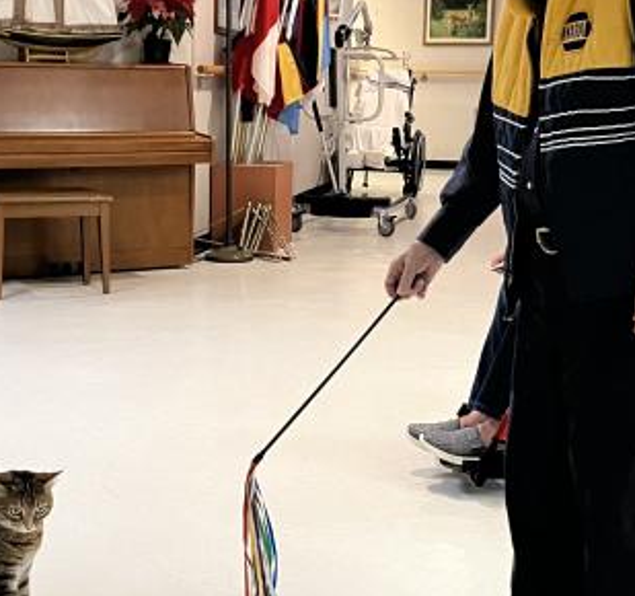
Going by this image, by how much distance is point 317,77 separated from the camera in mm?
7215

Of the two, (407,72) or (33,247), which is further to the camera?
(407,72)

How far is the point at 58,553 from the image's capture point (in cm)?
274

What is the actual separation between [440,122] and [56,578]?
39.0 ft

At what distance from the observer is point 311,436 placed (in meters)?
3.66

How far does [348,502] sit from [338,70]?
699 cm

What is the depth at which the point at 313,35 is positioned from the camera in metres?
7.09

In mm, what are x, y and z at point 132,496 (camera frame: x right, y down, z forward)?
(-468, 501, 3099)

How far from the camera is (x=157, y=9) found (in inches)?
250

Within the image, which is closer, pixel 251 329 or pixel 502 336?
pixel 502 336

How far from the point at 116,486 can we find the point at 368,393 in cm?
121

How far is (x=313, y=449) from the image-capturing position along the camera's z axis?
3541mm

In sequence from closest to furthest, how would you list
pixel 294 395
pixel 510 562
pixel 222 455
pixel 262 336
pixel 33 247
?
1. pixel 510 562
2. pixel 222 455
3. pixel 294 395
4. pixel 262 336
5. pixel 33 247

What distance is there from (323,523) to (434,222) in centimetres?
97

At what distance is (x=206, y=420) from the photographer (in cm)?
376

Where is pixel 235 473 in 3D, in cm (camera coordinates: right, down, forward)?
(-22, 47, 329)

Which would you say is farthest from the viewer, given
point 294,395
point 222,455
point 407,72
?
point 407,72

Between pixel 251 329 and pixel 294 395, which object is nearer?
pixel 294 395

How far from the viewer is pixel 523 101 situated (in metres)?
2.01

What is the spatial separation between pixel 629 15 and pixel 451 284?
448 cm

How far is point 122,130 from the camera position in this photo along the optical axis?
6150mm

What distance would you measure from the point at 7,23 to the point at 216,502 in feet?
12.4

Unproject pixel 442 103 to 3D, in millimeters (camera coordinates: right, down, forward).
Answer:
(1427, -2215, 13975)
